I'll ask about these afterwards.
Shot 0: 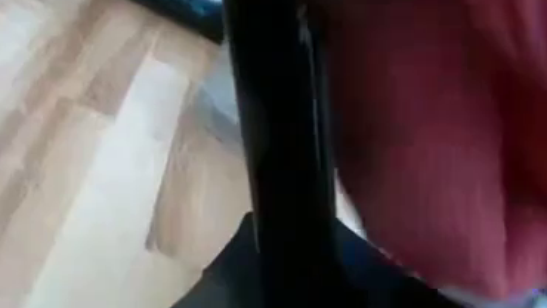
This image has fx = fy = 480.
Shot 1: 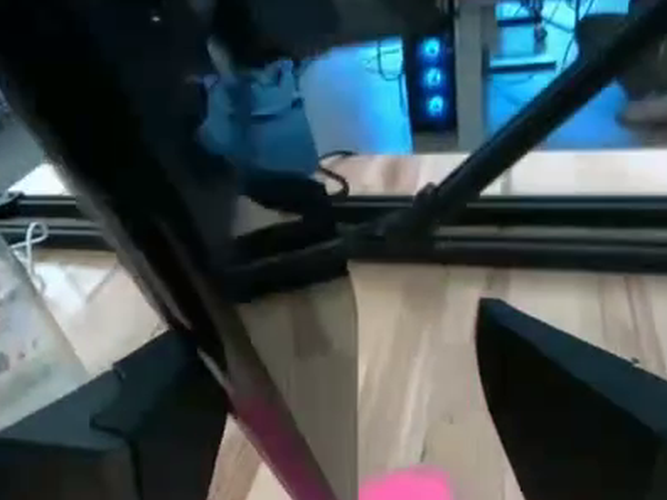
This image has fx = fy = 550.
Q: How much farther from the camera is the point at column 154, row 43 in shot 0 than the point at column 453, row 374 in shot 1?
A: 146 millimetres
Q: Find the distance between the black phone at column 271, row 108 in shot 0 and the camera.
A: 62 millimetres
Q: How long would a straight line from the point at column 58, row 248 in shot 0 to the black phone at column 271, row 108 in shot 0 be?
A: 229 millimetres
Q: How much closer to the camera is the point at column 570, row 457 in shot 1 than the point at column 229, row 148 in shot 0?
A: 335 millimetres
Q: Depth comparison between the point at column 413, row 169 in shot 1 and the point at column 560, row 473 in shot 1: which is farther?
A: The point at column 413, row 169 in shot 1
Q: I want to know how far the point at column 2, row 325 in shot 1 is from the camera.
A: 277 millimetres
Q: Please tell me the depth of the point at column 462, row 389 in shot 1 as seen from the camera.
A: 333 millimetres
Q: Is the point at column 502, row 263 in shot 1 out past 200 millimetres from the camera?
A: Yes
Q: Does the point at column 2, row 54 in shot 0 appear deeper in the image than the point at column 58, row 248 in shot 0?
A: Yes
